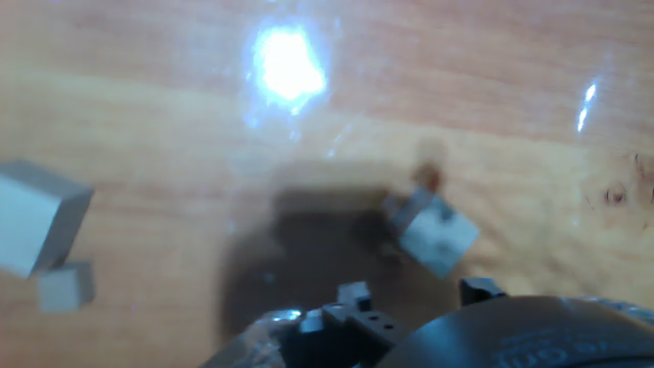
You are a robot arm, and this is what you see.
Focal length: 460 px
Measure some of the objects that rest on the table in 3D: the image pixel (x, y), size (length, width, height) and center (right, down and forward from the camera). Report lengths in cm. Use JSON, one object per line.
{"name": "white cube", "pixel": [67, 287], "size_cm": [3.5, 3.3, 3.3], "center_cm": [-20.8, 8.0, 37.9]}

